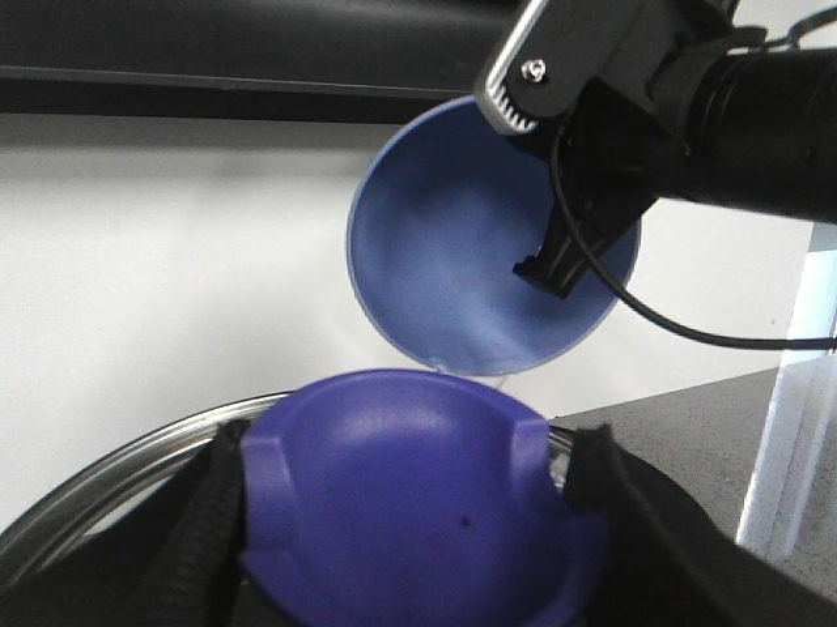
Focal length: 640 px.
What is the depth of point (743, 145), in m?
0.210
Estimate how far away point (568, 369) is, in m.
0.657
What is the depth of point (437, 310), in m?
0.348
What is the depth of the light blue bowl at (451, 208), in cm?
32.6
